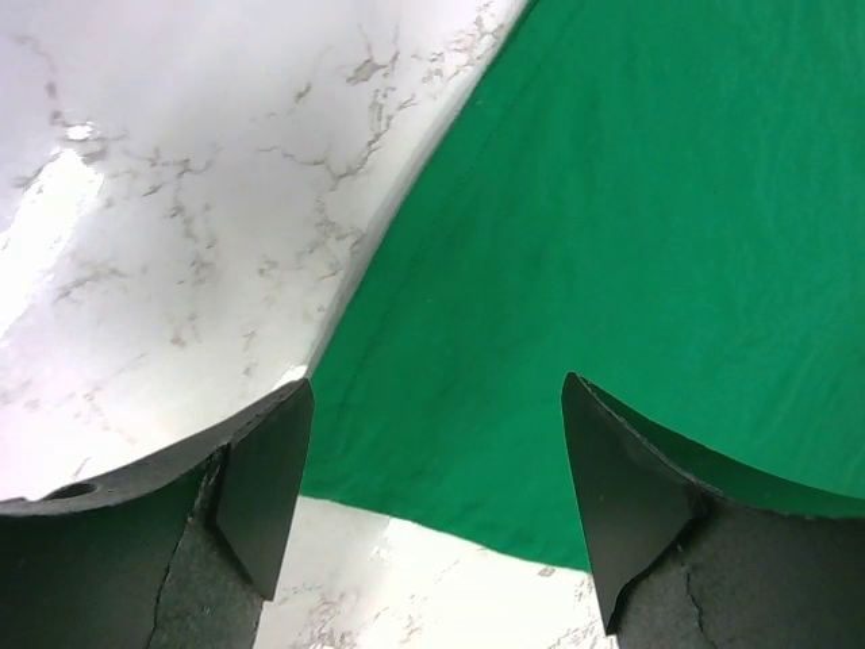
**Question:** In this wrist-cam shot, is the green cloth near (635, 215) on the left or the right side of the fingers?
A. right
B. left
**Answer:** A

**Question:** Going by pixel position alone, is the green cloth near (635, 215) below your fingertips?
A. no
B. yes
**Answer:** A

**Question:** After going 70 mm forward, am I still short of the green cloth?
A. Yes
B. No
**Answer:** A

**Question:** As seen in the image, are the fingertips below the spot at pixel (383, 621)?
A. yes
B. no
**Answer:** B

